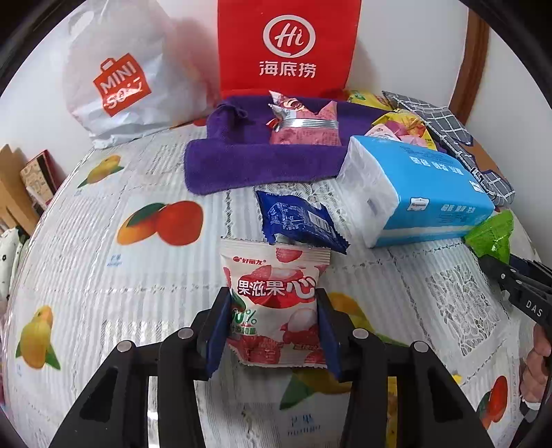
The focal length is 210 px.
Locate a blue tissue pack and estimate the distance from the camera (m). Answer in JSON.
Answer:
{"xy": [424, 193], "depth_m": 0.114}

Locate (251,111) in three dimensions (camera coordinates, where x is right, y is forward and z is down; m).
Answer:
(-0.034, 0.303, -0.212)

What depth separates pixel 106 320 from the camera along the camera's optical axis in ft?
0.346

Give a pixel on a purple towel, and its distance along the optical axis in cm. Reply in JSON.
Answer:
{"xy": [240, 158], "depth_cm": 17.2}

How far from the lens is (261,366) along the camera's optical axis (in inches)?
3.90

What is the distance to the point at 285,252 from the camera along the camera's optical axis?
0.117 m

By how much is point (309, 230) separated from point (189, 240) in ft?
0.294

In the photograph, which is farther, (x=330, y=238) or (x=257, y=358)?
(x=330, y=238)

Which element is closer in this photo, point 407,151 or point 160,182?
point 407,151

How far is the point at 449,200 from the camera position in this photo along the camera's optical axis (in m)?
0.114

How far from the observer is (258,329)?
0.096 meters

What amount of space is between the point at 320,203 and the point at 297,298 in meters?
0.104

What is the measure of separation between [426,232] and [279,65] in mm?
327

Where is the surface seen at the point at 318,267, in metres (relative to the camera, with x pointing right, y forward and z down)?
(0.026, 0.115, 0.015)

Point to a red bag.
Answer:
[289, 48]

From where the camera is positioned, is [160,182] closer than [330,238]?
No

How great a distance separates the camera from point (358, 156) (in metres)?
0.154

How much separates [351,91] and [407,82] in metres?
0.224

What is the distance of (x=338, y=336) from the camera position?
75 millimetres

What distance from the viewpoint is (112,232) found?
15.4 cm

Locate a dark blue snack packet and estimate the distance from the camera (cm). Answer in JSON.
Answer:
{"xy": [297, 220], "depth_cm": 12.3}
